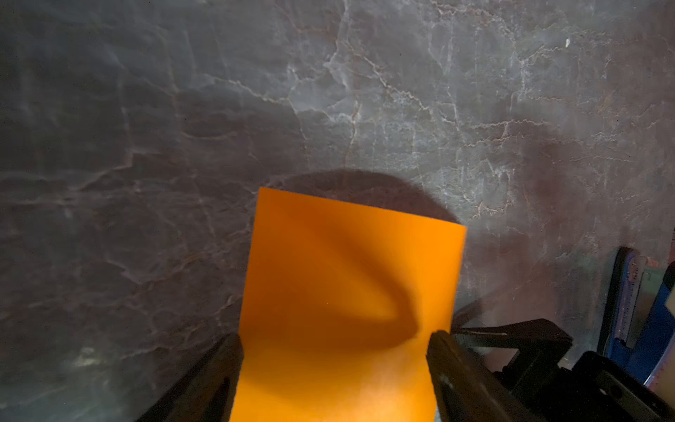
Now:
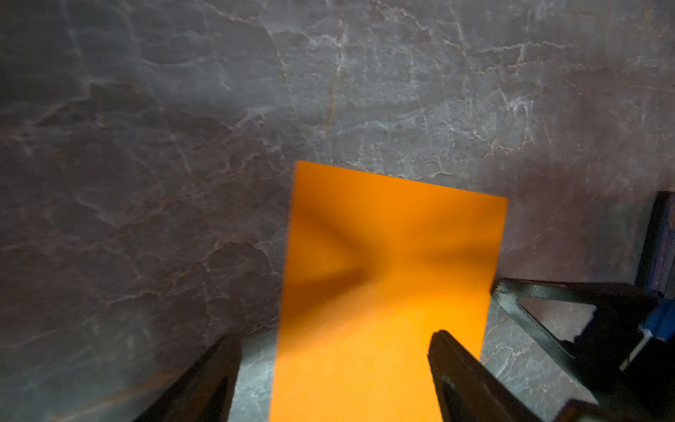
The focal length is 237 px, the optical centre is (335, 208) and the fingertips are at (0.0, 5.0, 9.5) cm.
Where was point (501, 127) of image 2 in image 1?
[487, 192]
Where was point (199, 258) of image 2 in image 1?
[212, 313]
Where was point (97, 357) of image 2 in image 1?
[103, 412]
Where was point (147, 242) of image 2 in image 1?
[166, 298]
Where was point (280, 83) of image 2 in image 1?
[301, 153]
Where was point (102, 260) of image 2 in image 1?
[121, 315]
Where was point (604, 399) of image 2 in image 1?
out of view
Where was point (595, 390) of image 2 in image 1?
out of view
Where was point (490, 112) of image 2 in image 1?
[478, 178]
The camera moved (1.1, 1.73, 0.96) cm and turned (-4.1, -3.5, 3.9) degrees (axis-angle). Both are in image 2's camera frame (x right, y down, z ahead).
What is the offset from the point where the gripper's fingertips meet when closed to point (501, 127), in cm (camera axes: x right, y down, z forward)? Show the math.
Same point in image 1: (487, 192)
Lens distortion: small, but non-square pixels can throw off triangulation
Depth by eye ≈ 14.7 cm
Right of the camera ≈ 10.4 cm
Down from the camera ≈ -4.7 cm
Offset = (right, down, depth) − fingertips = (10.4, -4.7, 14.7) − (0.0, 5.0, 9.5) = (10.4, -9.7, 5.2) cm
Would the fingertips close on that exact spot? no
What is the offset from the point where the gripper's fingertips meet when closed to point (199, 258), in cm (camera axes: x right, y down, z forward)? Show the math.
Same point in image 1: (212, 313)
Lens distortion: small
Corrected for the turn = (212, 313) rotated by (4.1, 3.5, -3.9) degrees = (239, 298)
Shift in x = 239 − 199 = 40 px
Pixels from centre = 239 − 335 = -96 px
Depth = (focal length × move right − pixels from centre × move ahead) ÷ shift = (237 × 1.1 − (-96) × 0.96) ÷ 40 = (260.7 − (-92.16)) ÷ 40 = 352.86 ÷ 40 = 8.8 cm
Right of the camera ≈ -5.0 cm
Down from the camera ≈ 1.7 cm
Offset = (right, down, depth) − fingertips = (-5.0, 1.7, 8.8) − (0.0, 5.0, 9.5) = (-5.0, -3.3, -0.7) cm
Would the fingertips close on that exact spot? no
